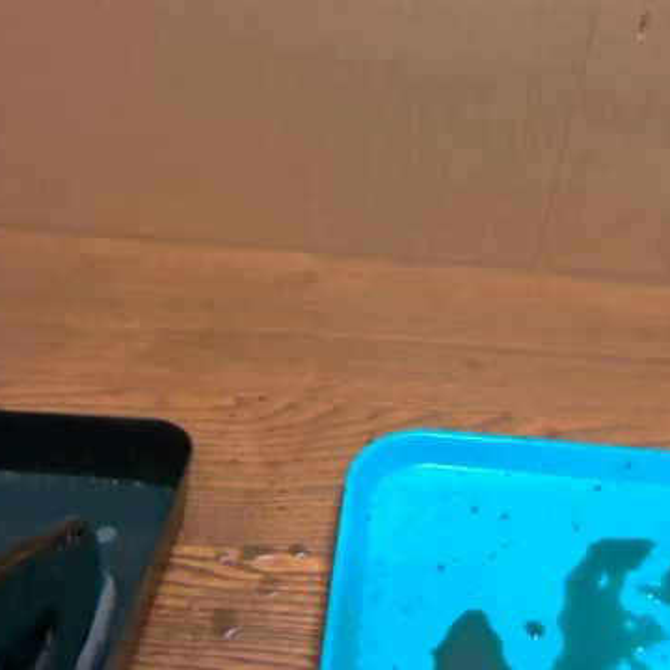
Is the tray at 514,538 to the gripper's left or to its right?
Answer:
Right, as far as I can tell.
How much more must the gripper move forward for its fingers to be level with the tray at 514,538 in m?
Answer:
It's 0.162 m.
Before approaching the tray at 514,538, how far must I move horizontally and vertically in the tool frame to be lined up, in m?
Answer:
You'd move 0.062 m right and 0.157 m down.
